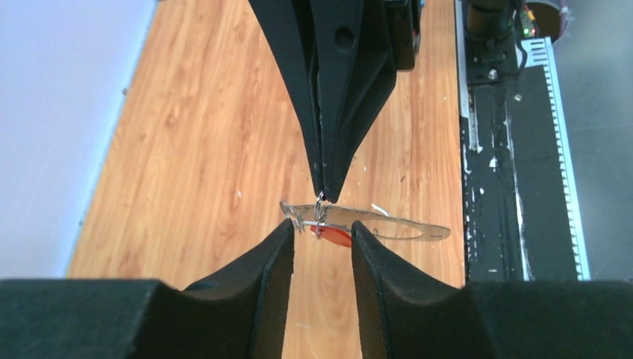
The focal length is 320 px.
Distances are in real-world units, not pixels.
how far away is point 342,86 from point 417,247
No need to be exact. About 35 cm, straight-line.
nearer the camera? point 283,277 or point 272,172 Point 283,277 is nearer.
I need to know which is nearer the camera, point 417,247 or point 342,216. Point 342,216 is closer.
Point 342,86: more than 8.4 cm from the lens or not? yes
